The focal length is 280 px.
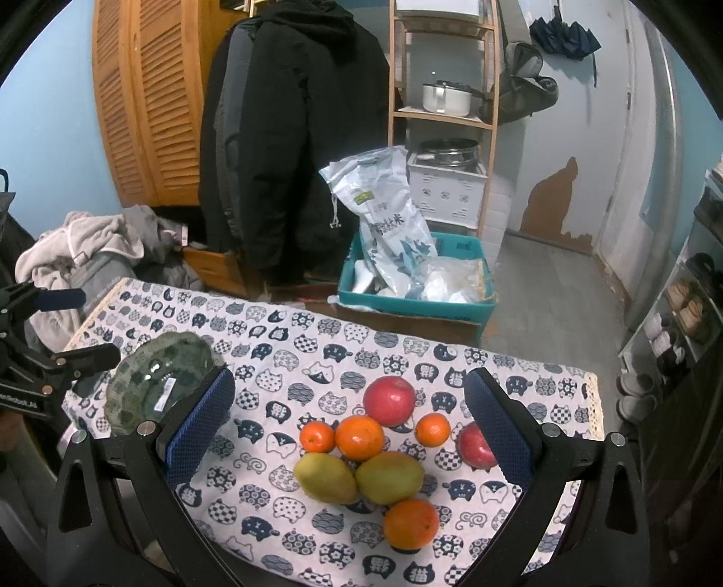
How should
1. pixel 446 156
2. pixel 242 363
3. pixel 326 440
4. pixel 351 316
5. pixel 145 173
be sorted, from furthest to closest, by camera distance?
pixel 145 173 > pixel 446 156 > pixel 351 316 > pixel 242 363 > pixel 326 440

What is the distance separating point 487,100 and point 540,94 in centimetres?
18.4

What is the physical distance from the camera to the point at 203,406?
8.2cm

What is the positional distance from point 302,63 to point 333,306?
59.6cm

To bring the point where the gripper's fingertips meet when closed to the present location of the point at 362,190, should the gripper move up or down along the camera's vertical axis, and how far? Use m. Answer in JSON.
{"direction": "up", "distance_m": 0.255}

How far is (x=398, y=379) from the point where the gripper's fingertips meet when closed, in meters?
0.260

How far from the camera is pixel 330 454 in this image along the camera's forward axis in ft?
1.107

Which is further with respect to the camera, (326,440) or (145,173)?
(145,173)

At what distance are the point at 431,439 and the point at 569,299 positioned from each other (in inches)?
47.65

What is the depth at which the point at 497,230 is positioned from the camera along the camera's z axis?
1.049 meters

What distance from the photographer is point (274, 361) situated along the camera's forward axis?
1.404 feet

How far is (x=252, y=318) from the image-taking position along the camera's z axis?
51.6 centimetres

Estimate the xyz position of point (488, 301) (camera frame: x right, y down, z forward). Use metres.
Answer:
(0.301, 0.021, 0.552)

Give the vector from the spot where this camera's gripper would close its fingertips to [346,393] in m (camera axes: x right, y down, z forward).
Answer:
(-0.005, 0.118, 0.279)

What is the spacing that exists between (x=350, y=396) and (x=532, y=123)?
1.543 m

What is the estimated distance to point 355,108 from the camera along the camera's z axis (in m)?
0.597

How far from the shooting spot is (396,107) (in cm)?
68.1

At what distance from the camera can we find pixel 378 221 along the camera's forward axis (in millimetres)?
605

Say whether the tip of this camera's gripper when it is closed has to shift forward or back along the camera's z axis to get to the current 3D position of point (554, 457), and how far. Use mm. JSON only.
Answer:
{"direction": "back", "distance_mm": 78}

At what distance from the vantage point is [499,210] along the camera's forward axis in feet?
3.242

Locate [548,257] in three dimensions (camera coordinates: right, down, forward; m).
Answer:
(1.151, -0.200, 1.305)

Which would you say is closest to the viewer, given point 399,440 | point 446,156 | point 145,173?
point 399,440

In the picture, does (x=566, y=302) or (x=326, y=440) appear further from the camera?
(x=566, y=302)

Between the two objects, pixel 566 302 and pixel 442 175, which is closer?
pixel 442 175

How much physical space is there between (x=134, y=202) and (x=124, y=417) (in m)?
1.050

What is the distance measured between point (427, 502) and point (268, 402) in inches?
10.26

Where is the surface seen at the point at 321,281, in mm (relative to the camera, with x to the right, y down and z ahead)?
(-100, -37, 995)
